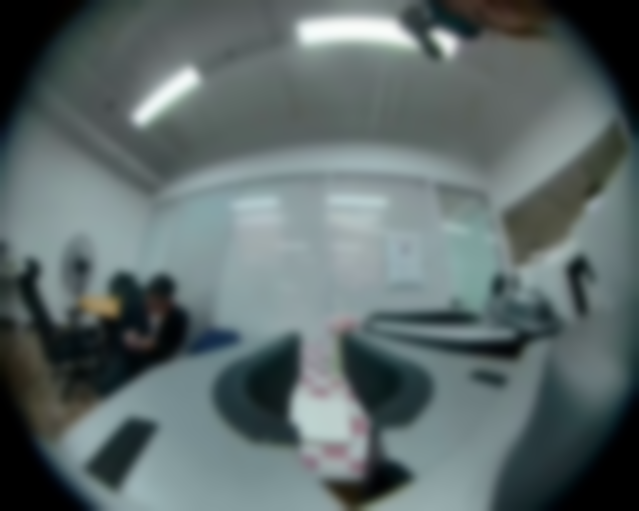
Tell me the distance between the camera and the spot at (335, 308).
around 119 cm
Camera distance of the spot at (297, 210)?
around 143 cm
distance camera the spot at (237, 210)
around 153 cm
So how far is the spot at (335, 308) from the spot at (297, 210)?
around 97 cm
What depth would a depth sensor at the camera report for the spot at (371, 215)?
around 133 cm
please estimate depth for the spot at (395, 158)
around 143 cm
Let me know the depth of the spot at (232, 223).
around 149 cm
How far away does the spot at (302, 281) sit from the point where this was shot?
around 127 cm
